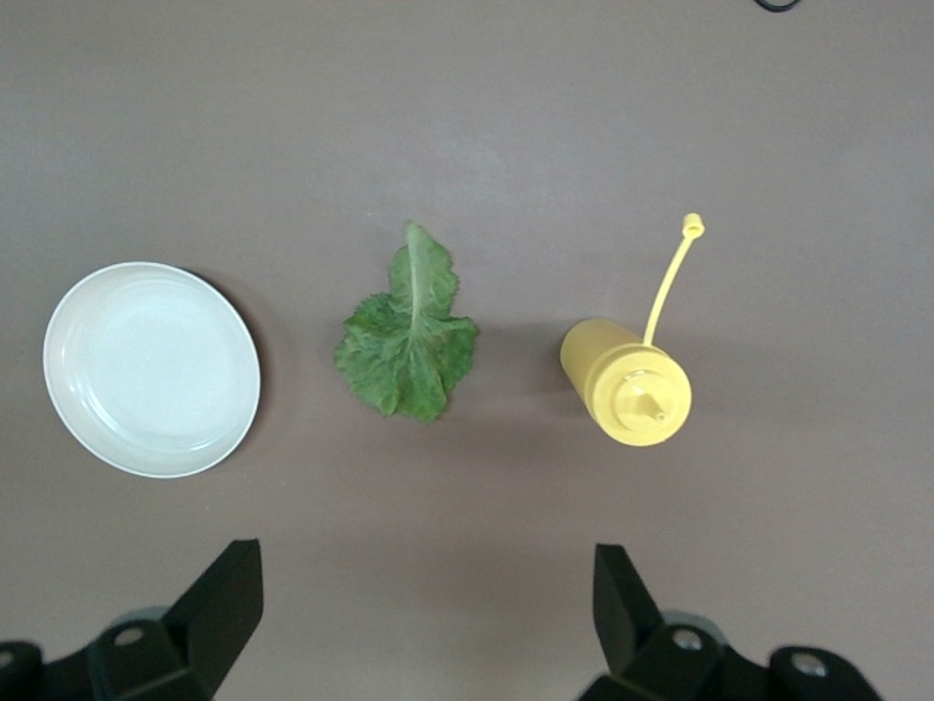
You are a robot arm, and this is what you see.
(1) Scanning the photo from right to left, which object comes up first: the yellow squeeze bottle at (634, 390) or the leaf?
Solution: the yellow squeeze bottle
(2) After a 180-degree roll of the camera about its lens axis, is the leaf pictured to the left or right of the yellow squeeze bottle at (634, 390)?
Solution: right
